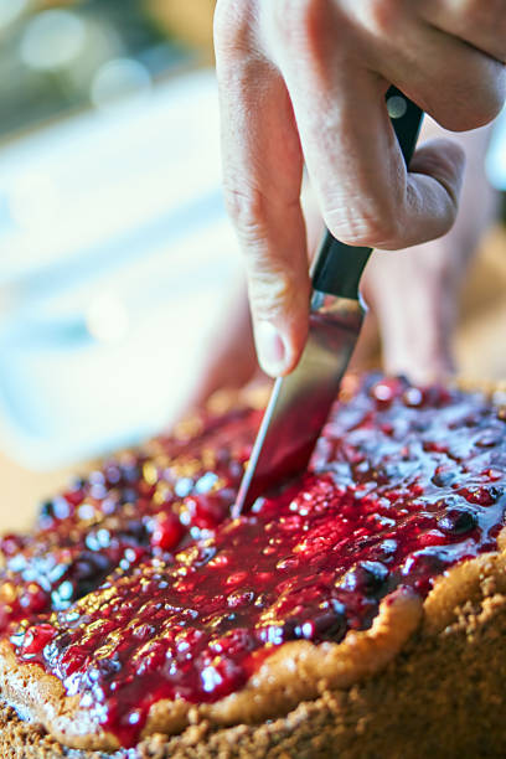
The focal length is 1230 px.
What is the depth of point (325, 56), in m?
0.349
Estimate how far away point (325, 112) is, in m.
0.356
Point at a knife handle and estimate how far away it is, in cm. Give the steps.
Location: (354, 258)
Edges: (326, 293), (411, 102)
Apparent size = √((411 − 326)² + (293 − 102)²) = 209 px
Physical size ≈ 7.3 cm
Depth = focal length × physical size ÷ apparent size = 1230 × 7.3 ÷ 209 = 43.0 cm
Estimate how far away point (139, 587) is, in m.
0.447
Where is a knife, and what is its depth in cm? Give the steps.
Location: (321, 347)
Edges: (236, 515), (411, 102)
Apparent size = √((411 − 236)² + (515 − 102)²) = 449 px
Physical size ≈ 16.5 cm
Depth = focal length × physical size ÷ apparent size = 1230 × 16.5 ÷ 449 = 45.2 cm
